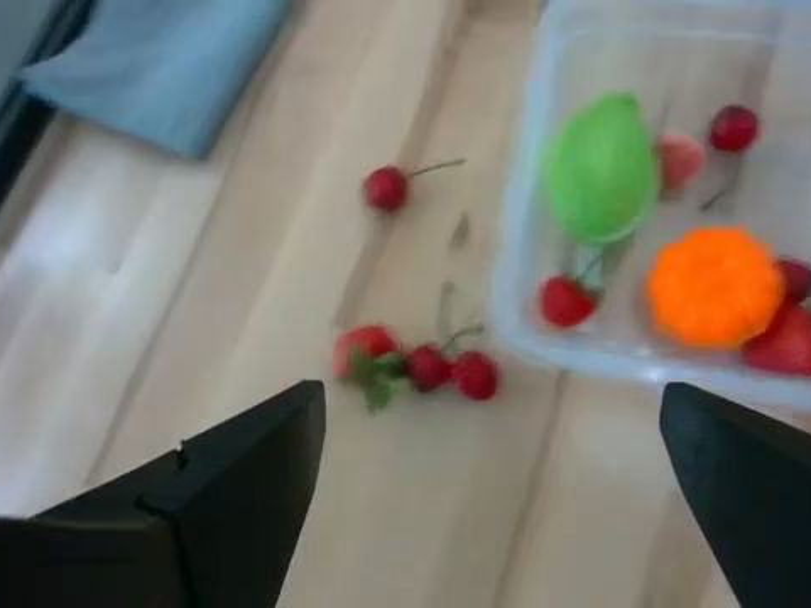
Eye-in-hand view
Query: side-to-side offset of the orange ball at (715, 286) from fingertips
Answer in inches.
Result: 3.9in to the right
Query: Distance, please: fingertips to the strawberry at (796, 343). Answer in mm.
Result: 174mm
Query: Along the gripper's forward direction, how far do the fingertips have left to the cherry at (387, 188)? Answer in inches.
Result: 7.5in
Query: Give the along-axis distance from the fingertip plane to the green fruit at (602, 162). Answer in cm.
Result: 14.4cm
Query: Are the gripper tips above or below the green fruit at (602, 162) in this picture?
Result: below
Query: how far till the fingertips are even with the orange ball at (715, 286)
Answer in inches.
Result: 4.6in
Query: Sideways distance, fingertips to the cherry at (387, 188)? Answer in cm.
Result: 4.1cm to the left
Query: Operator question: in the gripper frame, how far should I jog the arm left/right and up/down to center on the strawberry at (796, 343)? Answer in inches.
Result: 5.2in to the right, 1.3in down
